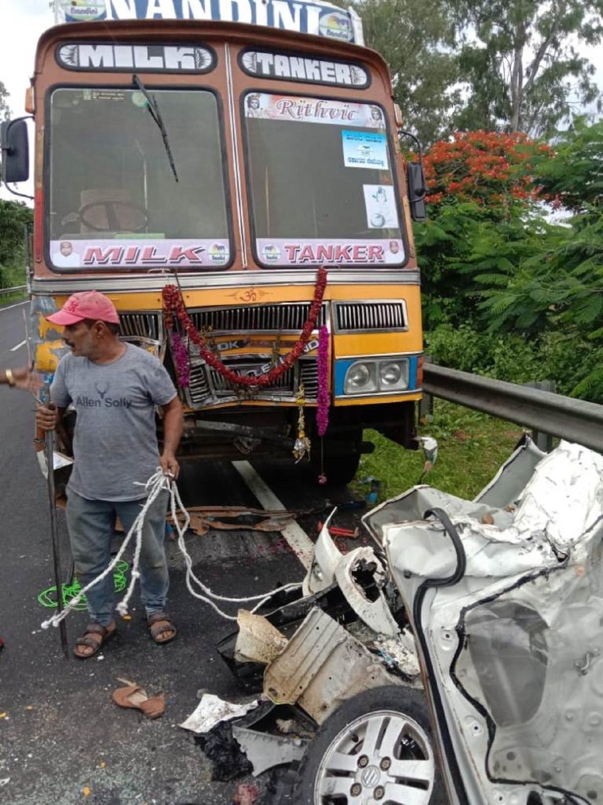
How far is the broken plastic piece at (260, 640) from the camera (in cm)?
303.9
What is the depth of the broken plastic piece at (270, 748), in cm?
263.3
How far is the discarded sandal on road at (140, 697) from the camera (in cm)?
317.0
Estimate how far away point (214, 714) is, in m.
2.986
